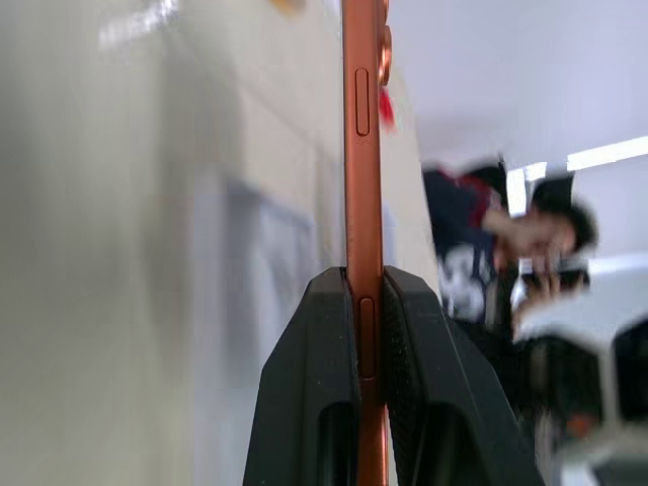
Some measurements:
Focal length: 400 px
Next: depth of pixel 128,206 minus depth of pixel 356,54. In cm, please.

7 cm

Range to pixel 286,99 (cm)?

32 cm

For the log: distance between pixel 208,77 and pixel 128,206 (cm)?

11 cm

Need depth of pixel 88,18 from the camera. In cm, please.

16 cm

